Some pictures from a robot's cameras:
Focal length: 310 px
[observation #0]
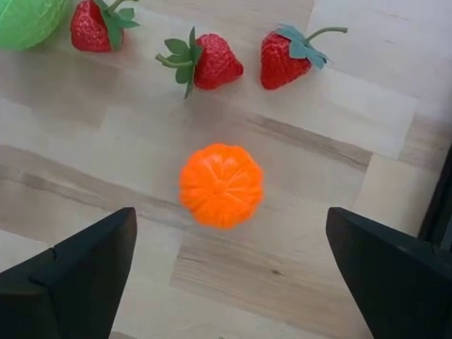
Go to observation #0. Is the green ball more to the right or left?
left
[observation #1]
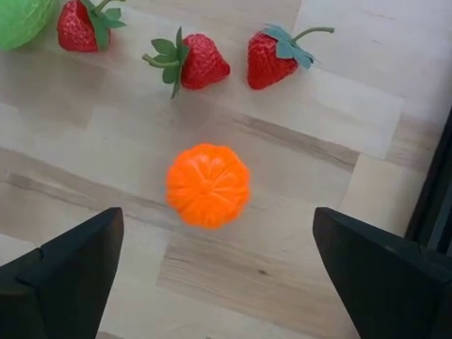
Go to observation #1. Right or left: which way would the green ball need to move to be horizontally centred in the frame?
right
